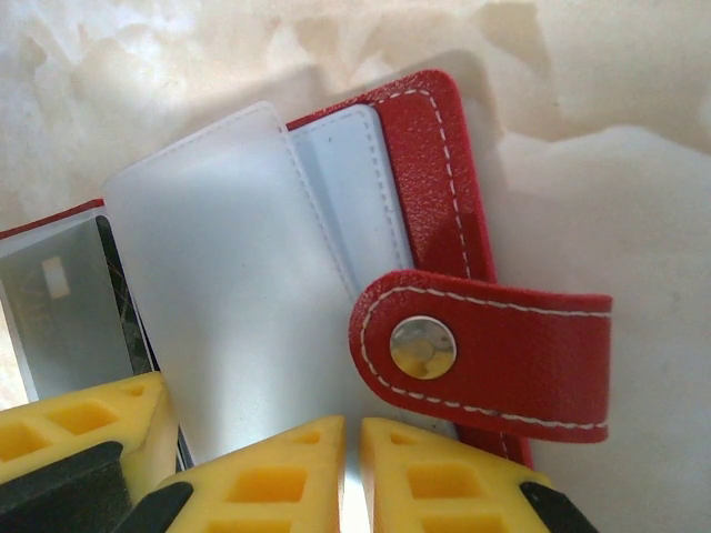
Measured sideways from the fingers, the position of the card holder located at (438,168) is 13 millimetres to the right.
Projected onto the approach axis, the distance from the fingertips to the card holder located at (438,168) comes to 6 millimetres.
The planar move that aligns the end effector with the pocketed credit card located at (60,318) is 84 millimetres to the left and 7 millimetres up.
To be level with the pocketed credit card located at (60,318), the gripper must still advance 37 millimetres.
